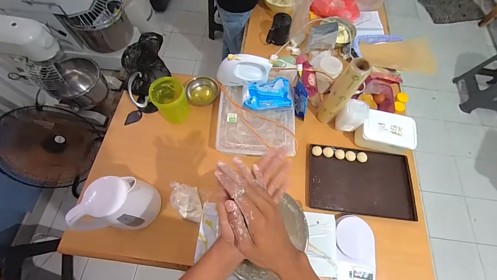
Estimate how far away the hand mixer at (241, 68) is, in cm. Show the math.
Edges: (218, 68), (271, 68)
Physical size ≈ 19.7 cm
Size in the image = 271 − 218 = 53 px
Focal length ≈ 220 px
Depth = focal length × physical size ÷ size in the image = 220 × 19.7 ÷ 53 = 81.8 cm
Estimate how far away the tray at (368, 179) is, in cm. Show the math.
Edges: (306, 178), (413, 191)
Physical size ≈ 39.0 cm
Size in the image = √((413 − 306)² + (191 − 178)²) = 108 px
Depth = focal length × physical size ÷ size in the image = 220 × 39.0 ÷ 108 = 79.4 cm
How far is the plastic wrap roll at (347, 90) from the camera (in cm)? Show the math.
Edges: (367, 60), (317, 118)
Physical size ≈ 26.2 cm
Size in the image = √((367 − 317)² + (118 − 60)²) = 77 px
Depth = focal length × physical size ÷ size in the image = 220 × 26.2 ÷ 77 = 74.9 cm
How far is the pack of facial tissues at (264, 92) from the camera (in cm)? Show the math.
Edges: (242, 97), (290, 91)
Physical size ≈ 17.9 cm
Size in the image = √((290 − 242)² + (97 − 91)²) = 48 px
Depth = focal length × physical size ÷ size in the image = 220 × 17.9 ÷ 48 = 82.0 cm
